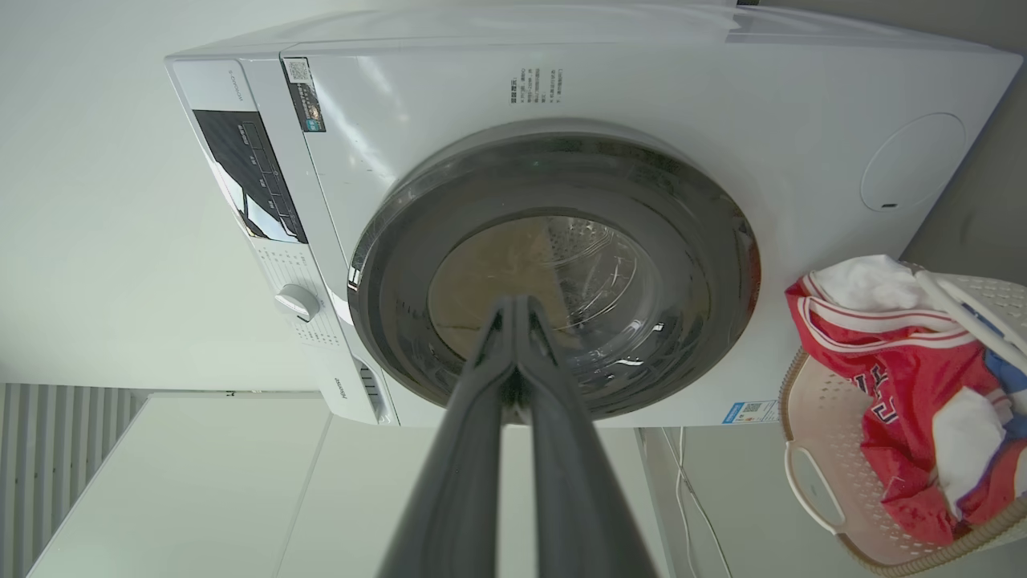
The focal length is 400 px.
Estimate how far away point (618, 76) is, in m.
0.351
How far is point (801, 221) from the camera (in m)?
0.445
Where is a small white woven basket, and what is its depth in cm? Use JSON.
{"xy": [825, 404], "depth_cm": 53.0}
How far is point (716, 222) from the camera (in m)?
0.389
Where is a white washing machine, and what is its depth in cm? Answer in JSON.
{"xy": [614, 159], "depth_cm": 34.2}
